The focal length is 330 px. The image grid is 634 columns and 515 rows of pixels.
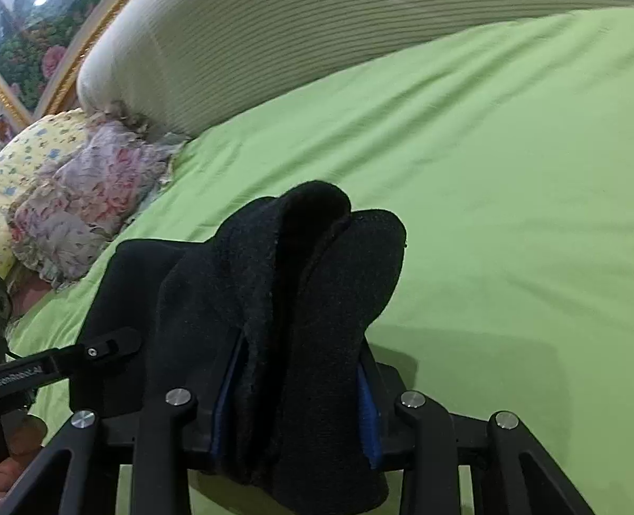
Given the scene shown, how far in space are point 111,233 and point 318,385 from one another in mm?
657

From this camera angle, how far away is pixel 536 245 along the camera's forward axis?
0.612 ft

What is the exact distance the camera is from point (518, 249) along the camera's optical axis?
0.193 meters

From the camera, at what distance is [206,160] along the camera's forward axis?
53.2 cm

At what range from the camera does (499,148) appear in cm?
25.3

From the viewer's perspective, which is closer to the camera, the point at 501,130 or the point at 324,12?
the point at 501,130

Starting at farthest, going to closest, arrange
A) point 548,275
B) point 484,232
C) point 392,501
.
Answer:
point 484,232 > point 548,275 > point 392,501

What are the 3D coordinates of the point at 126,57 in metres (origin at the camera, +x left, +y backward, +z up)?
(0.377, -0.486, 0.408)

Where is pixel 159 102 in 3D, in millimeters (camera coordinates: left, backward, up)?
(326, -572, 328)

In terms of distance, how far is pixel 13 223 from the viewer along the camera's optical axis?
467 millimetres

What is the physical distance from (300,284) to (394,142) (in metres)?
0.272

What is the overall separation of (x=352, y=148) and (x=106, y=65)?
59.3 centimetres

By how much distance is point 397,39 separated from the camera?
39.5cm

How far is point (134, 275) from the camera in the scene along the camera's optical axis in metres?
0.216

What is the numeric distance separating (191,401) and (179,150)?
658 mm

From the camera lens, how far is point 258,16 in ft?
1.311

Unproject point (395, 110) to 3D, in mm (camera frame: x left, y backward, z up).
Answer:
(-94, -350, 172)

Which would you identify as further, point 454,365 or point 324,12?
point 324,12

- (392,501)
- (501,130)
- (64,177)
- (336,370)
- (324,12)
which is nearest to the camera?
(336,370)

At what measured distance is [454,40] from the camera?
35.5 cm

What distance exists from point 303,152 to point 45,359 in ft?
1.165

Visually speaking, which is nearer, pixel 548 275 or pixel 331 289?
pixel 331 289

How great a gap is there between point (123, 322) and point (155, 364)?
72 millimetres
